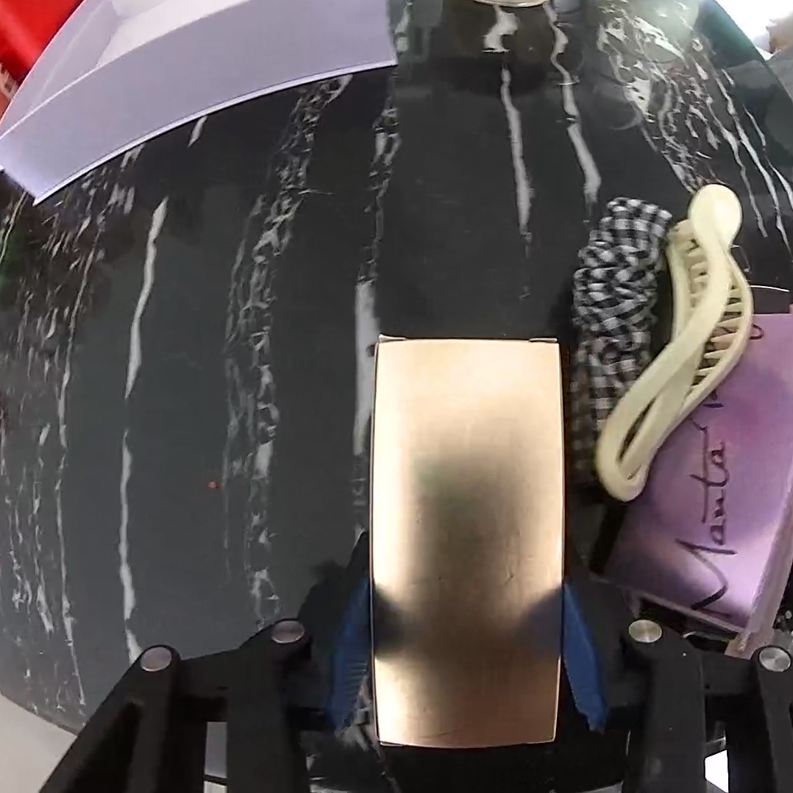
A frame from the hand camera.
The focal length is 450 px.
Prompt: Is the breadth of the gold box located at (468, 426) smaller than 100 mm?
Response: yes

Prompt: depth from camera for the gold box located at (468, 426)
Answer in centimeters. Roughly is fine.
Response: 10 cm

